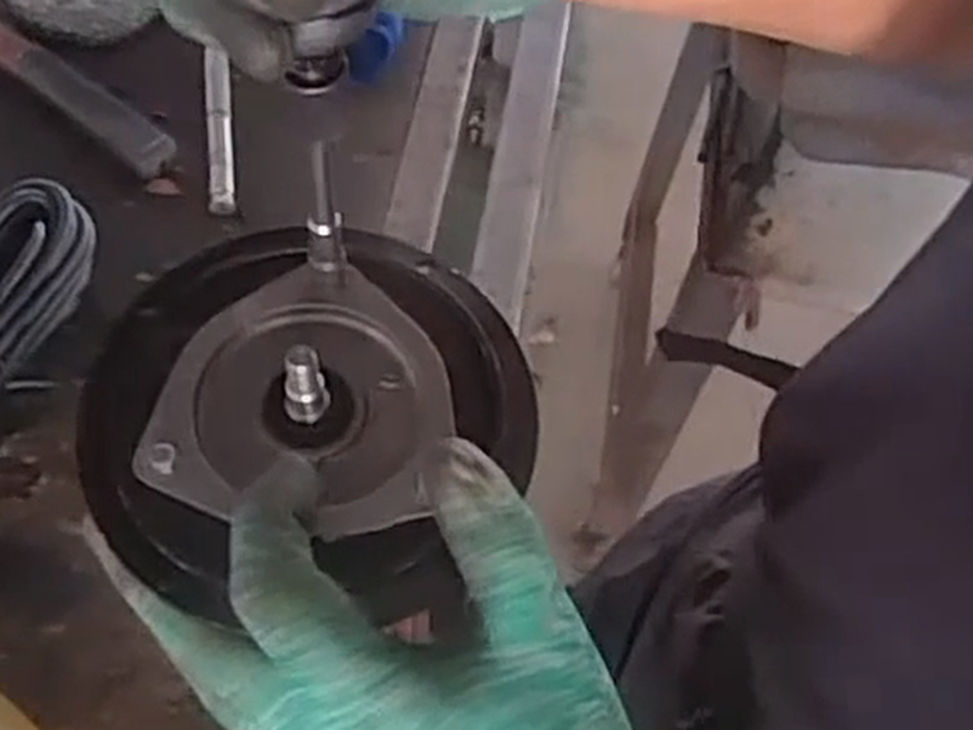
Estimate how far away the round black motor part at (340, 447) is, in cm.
34.5
